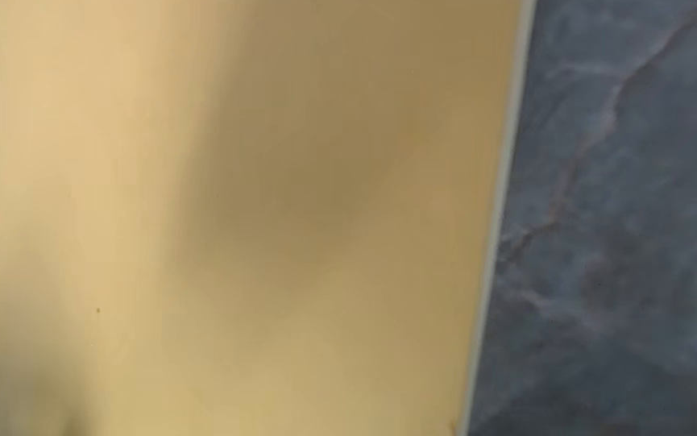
distance from camera to the spot at pixel (280,103) in cm? Format: JSON
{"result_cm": 10.5}

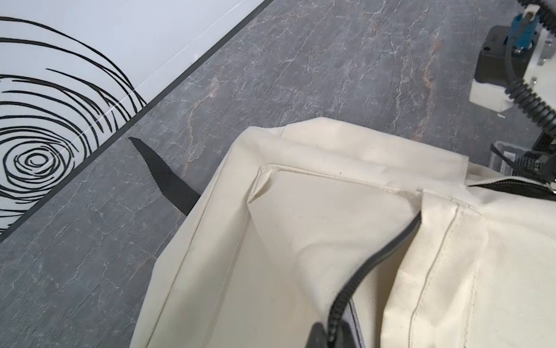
distance from camera to the spot at pixel (58,9) in cm? Format: JSON
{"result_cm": 38.3}

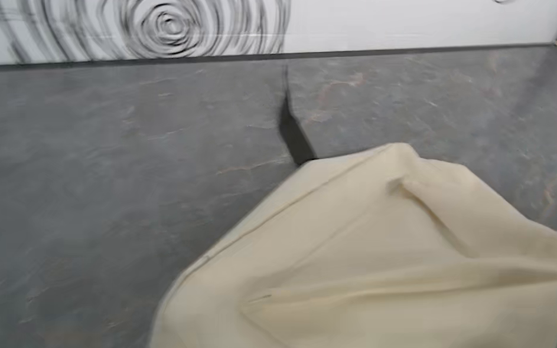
distance from camera to the spot at pixel (393,29) in cm? Format: JSON
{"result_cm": 61.9}

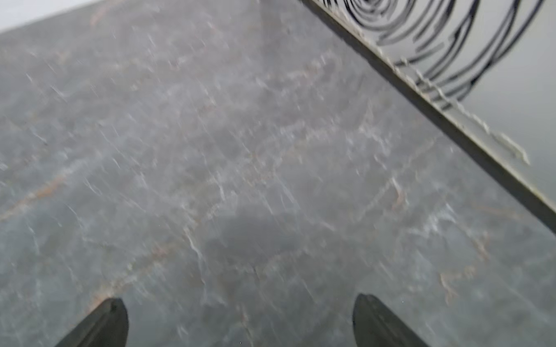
distance from camera to the spot at pixel (42,313) in cm? Format: JSON
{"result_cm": 15.0}

